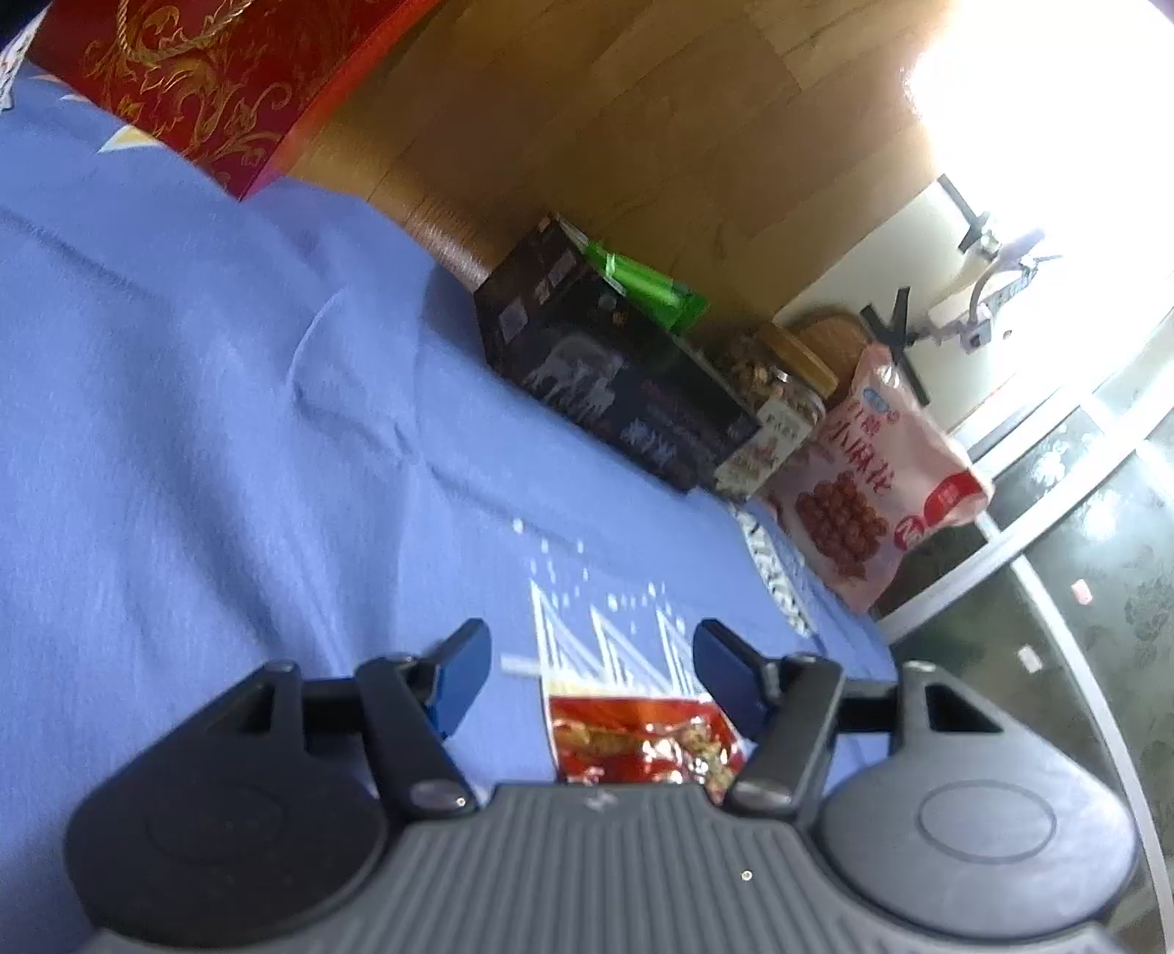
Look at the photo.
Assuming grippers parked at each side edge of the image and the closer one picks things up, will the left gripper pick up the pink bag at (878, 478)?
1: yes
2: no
2
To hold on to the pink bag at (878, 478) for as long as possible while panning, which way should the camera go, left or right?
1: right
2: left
1
